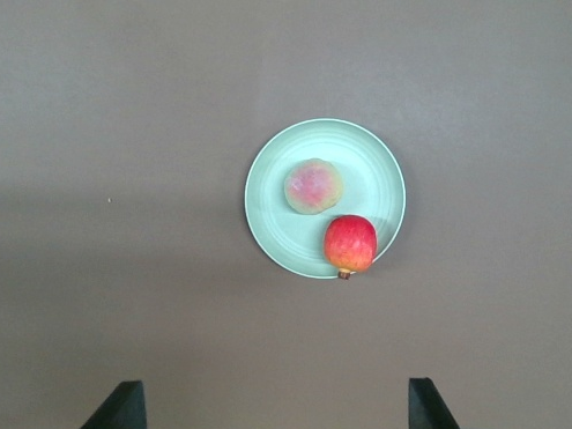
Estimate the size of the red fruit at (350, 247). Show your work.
Actual size ≈ 7.7 cm
Edge pixels: (350, 215), (350, 273)
Size in the image = 273 - 215 = 58 px
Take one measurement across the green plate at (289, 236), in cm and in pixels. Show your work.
Actual size ≈ 22.5 cm
Edge pixels: (249, 228), (397, 166)
Size in the image = sqrt((397 - 249)^2 + (228 - 166)^2) = 160 px
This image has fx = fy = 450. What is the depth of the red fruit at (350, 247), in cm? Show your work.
Depth = focal length * actual size / size in the image = 450 * 7.7 / 58 = 59.7 cm
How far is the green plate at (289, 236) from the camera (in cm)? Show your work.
Depth = focal length * actual size / size in the image = 450 * 22.5 / 160 = 63.3 cm
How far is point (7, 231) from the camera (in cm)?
66.4
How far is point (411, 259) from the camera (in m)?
0.66
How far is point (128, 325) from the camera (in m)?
0.69
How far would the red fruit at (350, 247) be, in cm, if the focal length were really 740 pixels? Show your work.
Depth = focal length * actual size / size in the image = 740 * 7.7 / 58 = 98.2 cm
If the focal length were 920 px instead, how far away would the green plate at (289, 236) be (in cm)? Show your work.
Depth = focal length * actual size / size in the image = 920 * 22.5 / 160 = 129.4 cm
